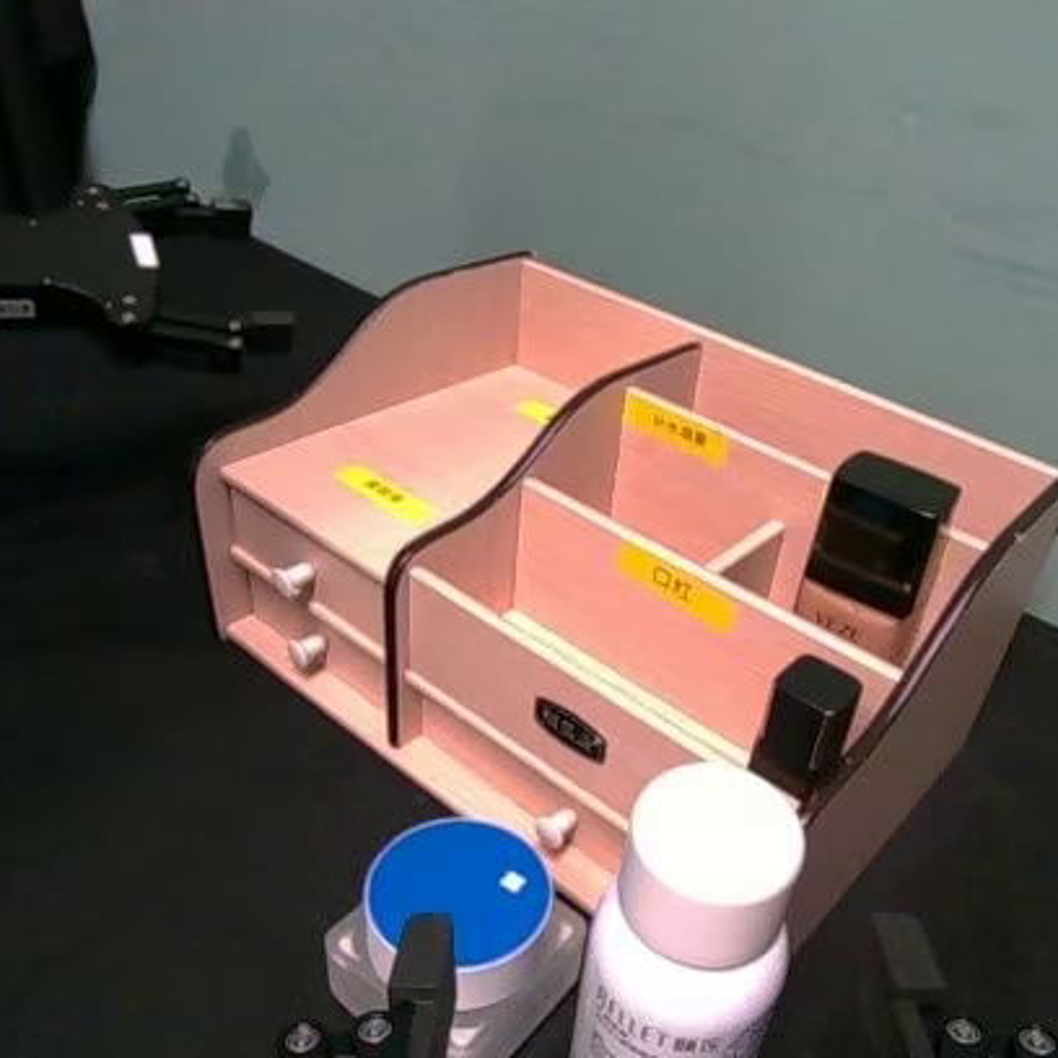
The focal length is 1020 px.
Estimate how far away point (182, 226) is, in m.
0.472
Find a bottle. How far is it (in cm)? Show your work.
Pixel: (685, 952)
Opposite edges: (586, 952), (780, 985)
Span in pixels = sqrt((780 - 586)^2 + (985 - 952)^2) = 197 px
Real span ≈ 4.1 cm
Distance = focal length * real span / span in pixels = 1020 * 4.1 / 197 = 21.2 cm
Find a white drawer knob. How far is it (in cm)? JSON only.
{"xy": [294, 582], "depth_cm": 38.9}
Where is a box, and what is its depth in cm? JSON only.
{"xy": [512, 543], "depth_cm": 39.3}
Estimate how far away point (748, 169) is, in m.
0.556
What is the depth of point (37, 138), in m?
0.916
